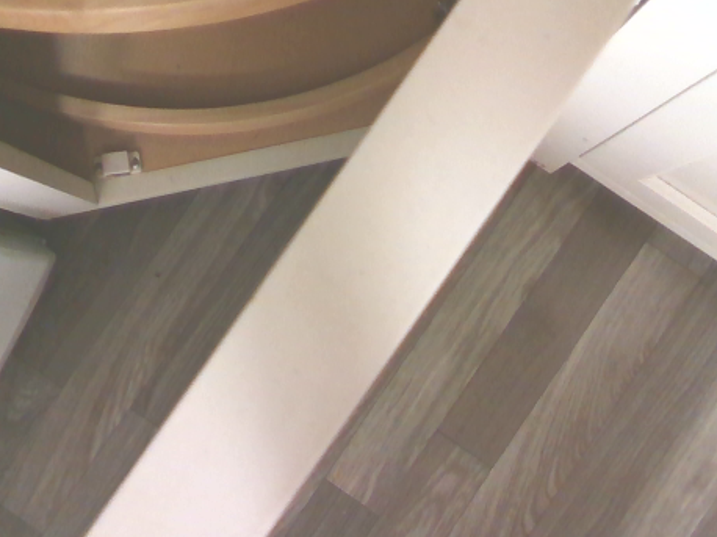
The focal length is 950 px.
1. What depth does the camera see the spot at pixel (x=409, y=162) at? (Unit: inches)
Approximately 4.8 inches.
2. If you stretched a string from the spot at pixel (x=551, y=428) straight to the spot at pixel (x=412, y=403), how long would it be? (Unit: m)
It's about 0.137 meters.
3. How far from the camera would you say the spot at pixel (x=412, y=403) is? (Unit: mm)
The depth is 930 millimeters.
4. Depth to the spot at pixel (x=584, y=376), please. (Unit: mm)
930 millimeters from the camera.
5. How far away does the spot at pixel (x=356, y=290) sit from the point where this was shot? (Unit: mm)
Looks like 121 millimeters.
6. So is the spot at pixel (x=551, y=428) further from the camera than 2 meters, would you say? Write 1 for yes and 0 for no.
0
